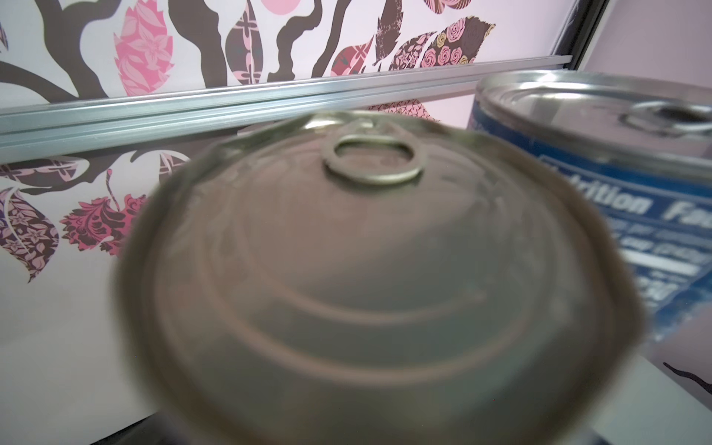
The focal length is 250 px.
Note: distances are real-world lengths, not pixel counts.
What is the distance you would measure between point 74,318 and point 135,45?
0.297m

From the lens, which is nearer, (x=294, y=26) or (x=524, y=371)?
(x=524, y=371)

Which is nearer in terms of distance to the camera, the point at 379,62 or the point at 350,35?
the point at 350,35

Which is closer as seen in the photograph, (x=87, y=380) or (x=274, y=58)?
(x=274, y=58)

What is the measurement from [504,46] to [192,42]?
445 millimetres

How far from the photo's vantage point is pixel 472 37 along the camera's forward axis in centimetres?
36.7

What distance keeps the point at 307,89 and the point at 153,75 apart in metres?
0.136

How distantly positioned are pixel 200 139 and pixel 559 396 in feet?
1.063

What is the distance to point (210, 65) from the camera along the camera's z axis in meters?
0.234

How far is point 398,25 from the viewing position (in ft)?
1.000

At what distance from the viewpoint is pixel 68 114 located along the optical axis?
7.54 inches

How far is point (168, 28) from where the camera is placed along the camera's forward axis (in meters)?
0.208

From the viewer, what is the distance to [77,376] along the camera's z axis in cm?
32.1

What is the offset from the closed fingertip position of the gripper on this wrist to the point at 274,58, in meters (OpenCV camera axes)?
(-0.088, -0.199, 0.163)

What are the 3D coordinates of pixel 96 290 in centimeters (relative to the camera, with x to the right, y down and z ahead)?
(-30.3, 8.5, 28.6)

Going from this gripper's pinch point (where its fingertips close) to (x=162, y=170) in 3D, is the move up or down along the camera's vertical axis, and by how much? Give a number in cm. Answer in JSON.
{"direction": "up", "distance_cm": 9.1}

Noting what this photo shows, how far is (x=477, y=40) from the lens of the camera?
0.375 metres

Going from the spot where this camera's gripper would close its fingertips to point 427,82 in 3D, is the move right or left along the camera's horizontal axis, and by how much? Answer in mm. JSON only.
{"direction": "right", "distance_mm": 92}

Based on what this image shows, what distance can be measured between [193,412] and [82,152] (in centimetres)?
27.7

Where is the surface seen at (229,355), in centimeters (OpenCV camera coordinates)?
(-4.7, 4.8, 8.8)

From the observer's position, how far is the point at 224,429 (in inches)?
3.05

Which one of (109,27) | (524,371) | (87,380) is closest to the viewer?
(524,371)

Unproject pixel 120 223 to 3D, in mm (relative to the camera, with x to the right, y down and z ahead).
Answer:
(-258, 13, 267)

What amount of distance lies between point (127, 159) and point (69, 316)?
19.8 centimetres

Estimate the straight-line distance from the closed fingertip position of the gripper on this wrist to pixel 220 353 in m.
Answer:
0.050

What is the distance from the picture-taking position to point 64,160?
21.8cm

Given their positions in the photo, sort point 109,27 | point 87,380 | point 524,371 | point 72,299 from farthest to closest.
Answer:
point 87,380, point 72,299, point 109,27, point 524,371
